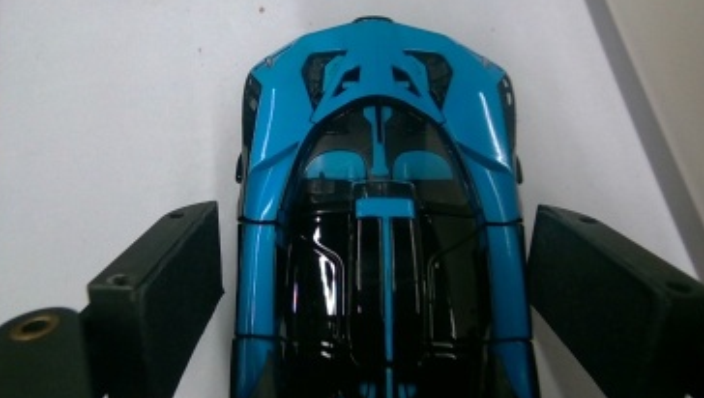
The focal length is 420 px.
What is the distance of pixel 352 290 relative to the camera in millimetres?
74

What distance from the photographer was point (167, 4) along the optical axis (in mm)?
140

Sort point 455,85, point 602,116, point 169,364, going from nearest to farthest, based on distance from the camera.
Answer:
point 169,364 < point 455,85 < point 602,116

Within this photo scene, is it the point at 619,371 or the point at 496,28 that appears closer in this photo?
the point at 619,371

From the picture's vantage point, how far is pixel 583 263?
76 millimetres

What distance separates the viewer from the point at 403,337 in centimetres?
7.1

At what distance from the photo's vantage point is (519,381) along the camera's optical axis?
7.2cm

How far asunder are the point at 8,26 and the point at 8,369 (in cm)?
14.2

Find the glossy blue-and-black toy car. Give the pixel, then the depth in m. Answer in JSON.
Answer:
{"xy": [383, 254], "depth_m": 0.075}

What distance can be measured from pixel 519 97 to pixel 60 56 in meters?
0.15

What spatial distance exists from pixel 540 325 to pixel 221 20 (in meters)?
0.13

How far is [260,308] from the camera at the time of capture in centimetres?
7.7

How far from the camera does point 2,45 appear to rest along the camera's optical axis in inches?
5.27

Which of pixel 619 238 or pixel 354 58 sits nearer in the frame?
pixel 619 238

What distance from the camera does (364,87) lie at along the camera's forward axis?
0.340ft

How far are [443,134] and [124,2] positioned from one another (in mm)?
120

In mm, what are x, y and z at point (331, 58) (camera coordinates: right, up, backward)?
(-5, 36, -108)

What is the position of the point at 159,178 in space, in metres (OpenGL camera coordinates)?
(-0.057, 0.006, -0.122)
